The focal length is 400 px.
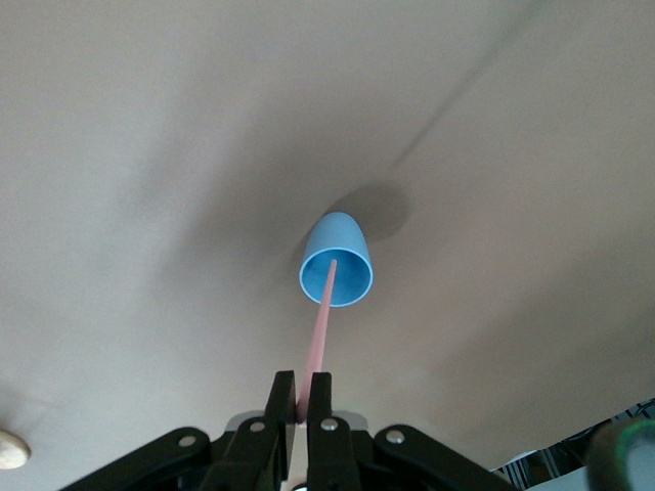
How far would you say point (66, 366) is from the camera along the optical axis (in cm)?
65.2

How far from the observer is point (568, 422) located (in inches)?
28.04

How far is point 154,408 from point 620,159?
0.80 meters

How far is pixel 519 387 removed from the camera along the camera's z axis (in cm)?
66.1

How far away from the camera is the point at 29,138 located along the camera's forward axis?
447 millimetres

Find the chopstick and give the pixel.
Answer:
(320, 327)

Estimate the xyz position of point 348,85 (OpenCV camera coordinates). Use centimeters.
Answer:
(1.9, -16.9, 41.4)

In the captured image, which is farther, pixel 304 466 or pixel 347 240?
pixel 304 466

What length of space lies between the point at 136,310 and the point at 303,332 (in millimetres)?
249

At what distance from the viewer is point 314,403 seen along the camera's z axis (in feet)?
0.43

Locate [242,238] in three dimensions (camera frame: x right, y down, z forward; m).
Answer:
(-0.114, -0.011, 0.515)

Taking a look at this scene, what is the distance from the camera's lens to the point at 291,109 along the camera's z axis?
0.43 meters

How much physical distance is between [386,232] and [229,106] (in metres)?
0.24

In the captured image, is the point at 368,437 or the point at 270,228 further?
the point at 270,228

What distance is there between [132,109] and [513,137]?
0.42m

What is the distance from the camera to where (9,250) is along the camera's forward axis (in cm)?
52.9

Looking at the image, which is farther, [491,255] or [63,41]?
[491,255]

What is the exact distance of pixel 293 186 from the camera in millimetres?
476
